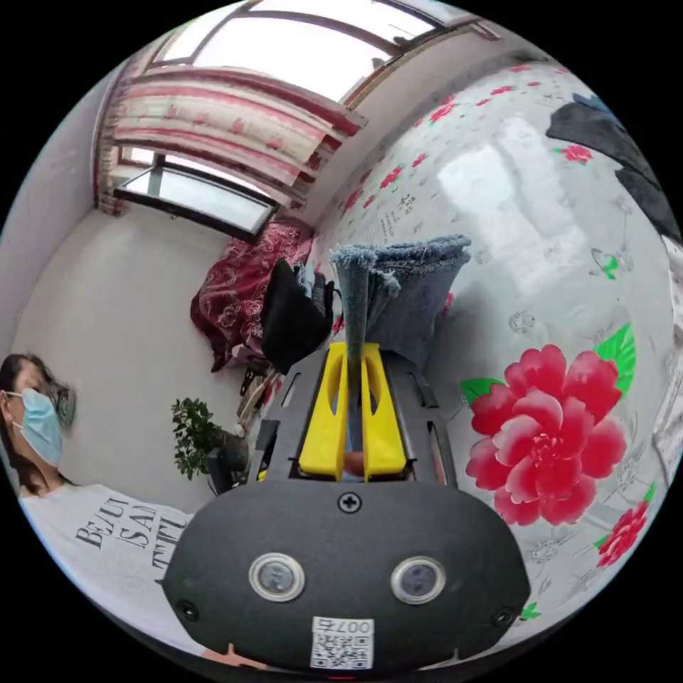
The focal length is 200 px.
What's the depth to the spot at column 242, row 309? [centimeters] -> About 115.2 centimeters.
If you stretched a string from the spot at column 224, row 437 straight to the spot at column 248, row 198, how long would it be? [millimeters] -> About 2036 millimeters.
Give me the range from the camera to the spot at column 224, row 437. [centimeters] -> About 91.5 centimeters.
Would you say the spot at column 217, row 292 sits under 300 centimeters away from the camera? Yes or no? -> Yes.
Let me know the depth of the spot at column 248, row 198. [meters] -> About 1.482 meters.
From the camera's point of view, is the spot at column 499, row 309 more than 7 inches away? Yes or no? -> Yes.
